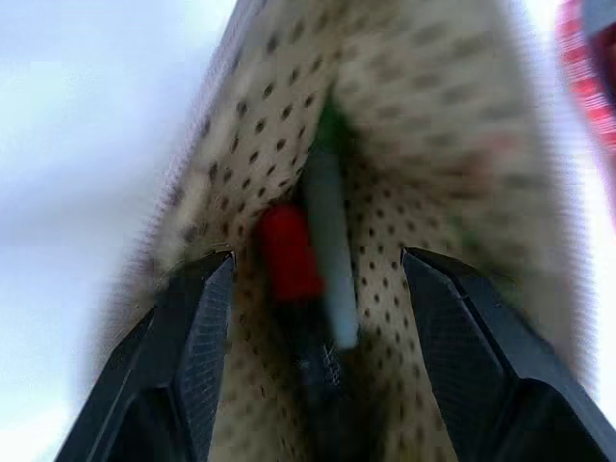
[INFO] Euclidean the markers at (308, 251)–the spot at (220, 254) (m): 0.065
[INFO] Euclidean the spot at (216, 394)–the spot at (170, 247) (m): 0.031
[INFO] Euclidean the spot at (380, 184)–the spot at (563, 327) (m): 0.092
[INFO] Euclidean the spot at (174, 338)–the spot at (274, 418) (m): 0.094
[INFO] the spot at (563, 327) camera depth (m): 0.068
[INFO] the markers at (308, 251) z distance from camera (m): 0.154
[INFO] z offset the spot at (380, 184) from the spot at (216, 394) (m): 0.074
